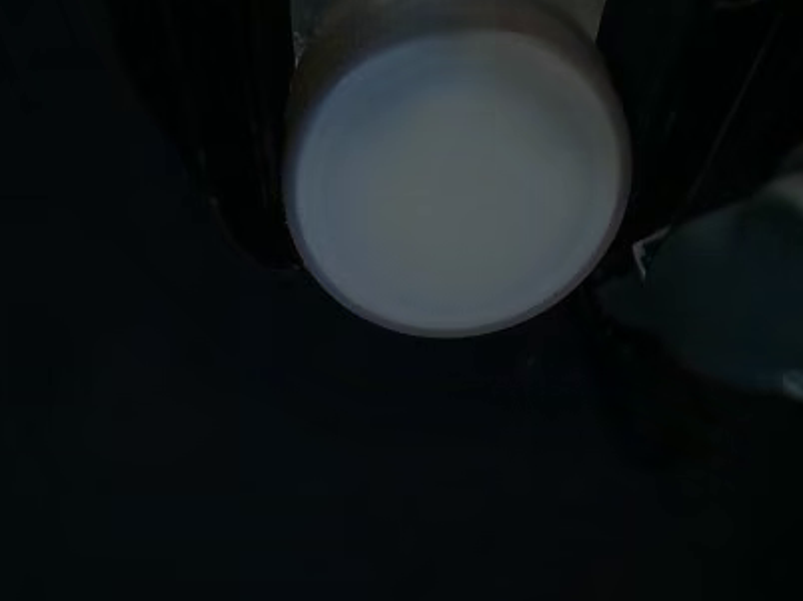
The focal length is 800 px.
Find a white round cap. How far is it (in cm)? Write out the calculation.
Position in the image: (458, 170)
Opposite edges: (288, 203), (628, 165)
Size in the image = √((628 − 288)² + (203 − 165)²) = 342 px
Actual size ≈ 3.4 cm
Distance from the camera = focal length × actual size / size in the image = 800 × 3.4 / 342 = 8.0 cm
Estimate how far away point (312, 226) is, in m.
0.08
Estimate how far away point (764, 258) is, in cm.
23.5
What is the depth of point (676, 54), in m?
0.07
